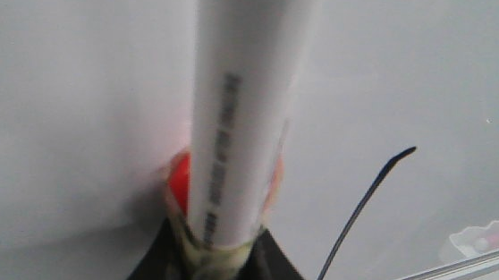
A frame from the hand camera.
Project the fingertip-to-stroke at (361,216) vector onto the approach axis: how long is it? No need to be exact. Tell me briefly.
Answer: Around 46 mm to go.
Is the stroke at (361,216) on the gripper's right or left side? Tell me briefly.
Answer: For the stroke at (361,216), it's right.
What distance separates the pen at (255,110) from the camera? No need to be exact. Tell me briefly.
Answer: It's 57 mm away.
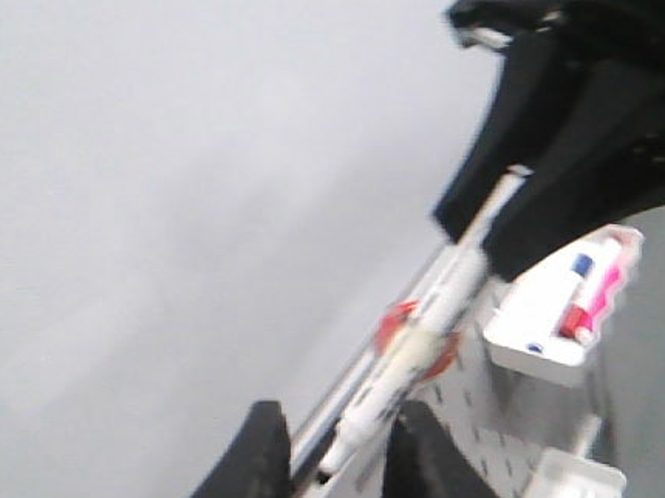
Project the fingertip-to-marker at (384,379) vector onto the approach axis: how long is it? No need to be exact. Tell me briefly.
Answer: Around 117 mm to go.
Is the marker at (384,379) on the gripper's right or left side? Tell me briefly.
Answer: For the marker at (384,379), it's right.
